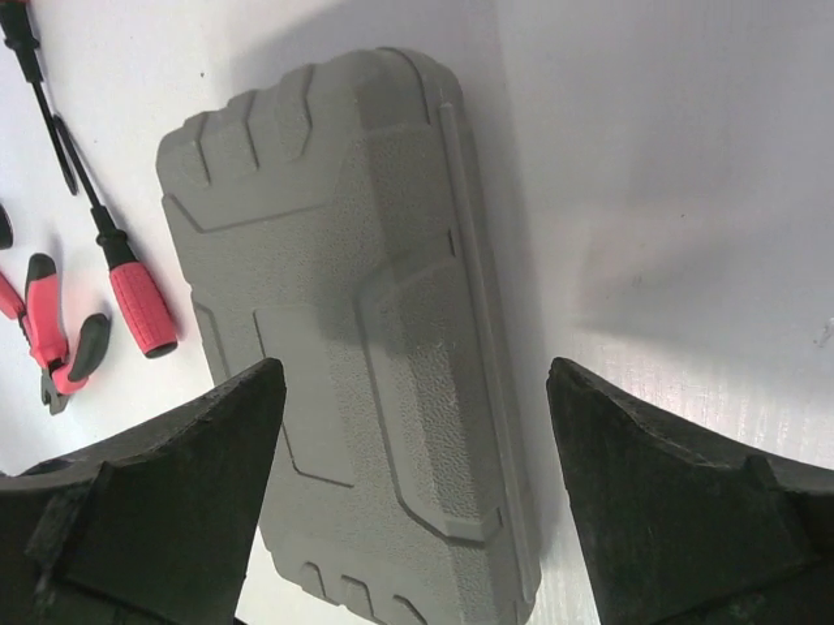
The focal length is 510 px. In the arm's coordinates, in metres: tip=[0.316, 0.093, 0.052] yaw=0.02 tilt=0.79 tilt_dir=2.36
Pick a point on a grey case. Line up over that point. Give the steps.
Grey case: at (352, 326)
Spot straight below the gripper: (414, 369)
Error right in the image ≈ -0.022 m
Error up in the image ≈ 0.009 m
Image right, in the arm's axes = (cos(yaw), sin(yaw)) = (cos(0.02), sin(0.02)) = (1.000, 0.020)
Image up, in the arm's axes = (-sin(yaw), cos(yaw)) = (-0.020, 1.000)
Move = error right · image right + error up · image up = -0.022 · (1.000, 0.020) + 0.009 · (-0.020, 1.000) = (-0.022, 0.009) m
Target = tip + move = (0.316, 0.093) + (-0.022, 0.009) = (0.294, 0.102) m
Distance to move = √((-0.022)² + 0.009²) = 0.024 m
Lined up already (within 0.02 m)? 0.024 ≥ 0.02, so no
